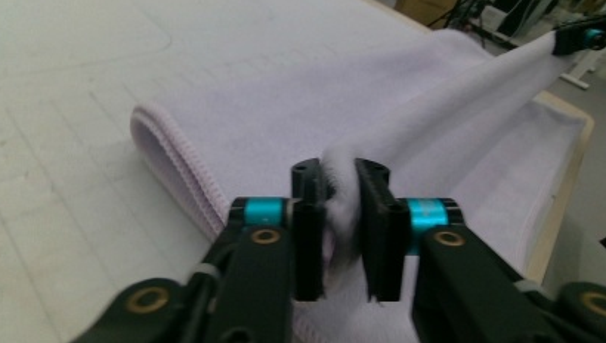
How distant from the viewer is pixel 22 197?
13.4 centimetres

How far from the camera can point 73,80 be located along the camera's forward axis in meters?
0.194

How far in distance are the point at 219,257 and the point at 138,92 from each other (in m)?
0.171

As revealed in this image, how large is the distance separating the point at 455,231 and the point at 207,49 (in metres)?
0.247

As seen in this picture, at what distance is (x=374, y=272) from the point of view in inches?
3.09

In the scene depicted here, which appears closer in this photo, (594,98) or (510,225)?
(510,225)

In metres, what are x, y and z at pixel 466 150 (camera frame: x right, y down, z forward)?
(0.106, -0.014, 0.207)

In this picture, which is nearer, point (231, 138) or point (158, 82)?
point (231, 138)

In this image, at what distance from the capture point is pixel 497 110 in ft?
0.791

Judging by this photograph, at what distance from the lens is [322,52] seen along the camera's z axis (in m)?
0.313

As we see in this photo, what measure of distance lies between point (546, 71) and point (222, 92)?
0.286 metres

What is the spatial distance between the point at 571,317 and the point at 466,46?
1.286 ft

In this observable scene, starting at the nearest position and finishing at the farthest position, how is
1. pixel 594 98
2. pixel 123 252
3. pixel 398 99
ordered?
pixel 123 252, pixel 398 99, pixel 594 98

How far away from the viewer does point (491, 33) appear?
283.1cm

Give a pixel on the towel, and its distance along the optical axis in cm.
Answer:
(288, 111), 19.9 cm

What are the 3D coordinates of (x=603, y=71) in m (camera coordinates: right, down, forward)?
(2.810, -0.932, 2.952)

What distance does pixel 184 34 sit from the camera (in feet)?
0.878

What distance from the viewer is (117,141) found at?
0.168 metres
